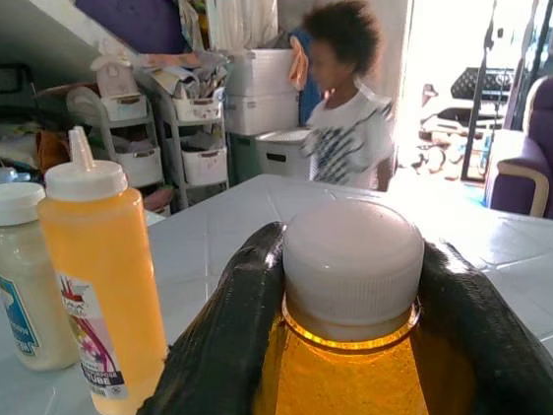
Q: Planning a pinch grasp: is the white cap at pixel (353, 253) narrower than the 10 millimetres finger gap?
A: Nope.
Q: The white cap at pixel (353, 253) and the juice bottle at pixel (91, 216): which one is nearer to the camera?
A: The white cap.
